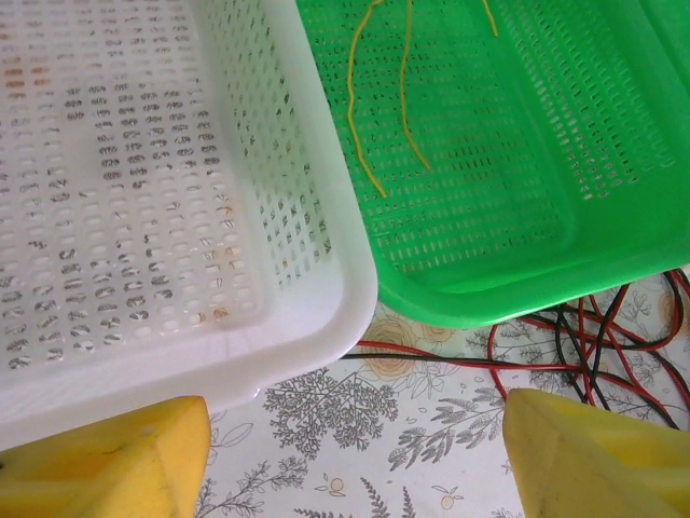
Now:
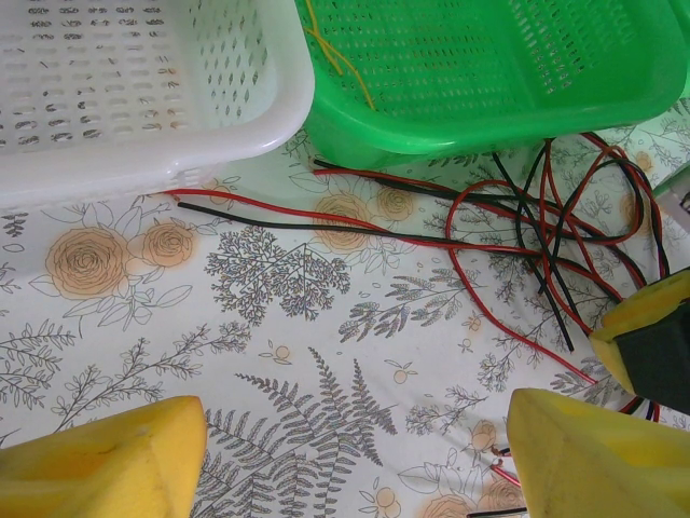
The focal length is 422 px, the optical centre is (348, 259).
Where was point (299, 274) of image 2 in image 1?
[350, 404]
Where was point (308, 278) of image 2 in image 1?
[359, 408]
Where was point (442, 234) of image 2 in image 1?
[484, 352]
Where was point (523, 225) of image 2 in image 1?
[562, 335]
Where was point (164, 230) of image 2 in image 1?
hidden
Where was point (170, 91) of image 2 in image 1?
[228, 229]
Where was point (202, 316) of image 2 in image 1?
[262, 453]
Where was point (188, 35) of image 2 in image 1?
[242, 172]
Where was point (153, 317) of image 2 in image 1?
[218, 457]
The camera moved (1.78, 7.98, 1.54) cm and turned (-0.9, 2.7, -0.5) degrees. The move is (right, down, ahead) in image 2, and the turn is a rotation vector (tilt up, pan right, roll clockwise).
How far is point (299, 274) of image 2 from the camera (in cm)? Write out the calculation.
In image 1: (350, 404)
Lens distortion: small
Without the rotation = (350, 404) rotated by (0.9, -2.7, 0.5) degrees = (329, 397)
Parallax in y = 397 - 274 = 123 px
Pixels from centre = 397 - 259 = 138 px
Depth = (focal length × move down - pixels from centre × move ahead) / parallax = (422 × 7.98 - 138 × 1.54) / 123 = (3367.56 - 212.52) / 123 = 3155.04 / 123 = 25.7 cm
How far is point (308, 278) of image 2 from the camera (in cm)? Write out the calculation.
In image 1: (359, 408)
Lens distortion: small
Without the rotation = (359, 408) rotated by (0.9, -2.7, 0.5) degrees = (338, 401)
Parallax in y = 401 - 278 = 123 px
Pixels from centre = 401 - 259 = 142 px
Depth = (focal length × move down - pixels from centre × move ahead) / parallax = (422 × 7.98 - 142 × 1.54) / 123 = (3367.56 - 218.68) / 123 = 3148.88 / 123 = 25.6 cm
